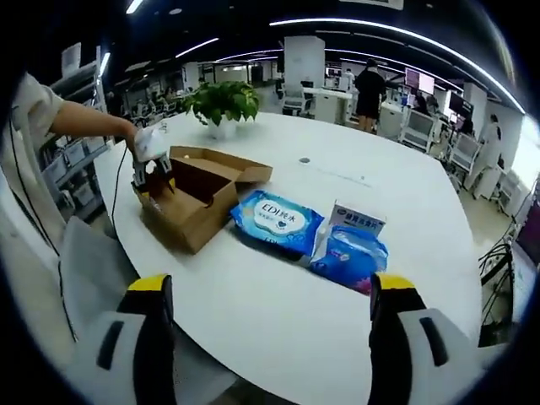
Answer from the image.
Find the blue wet-wipe pack in the camera frame (x forward, y right, z down) and report its coordinates in cm.
=> [34.7, 1.3, 4.3]
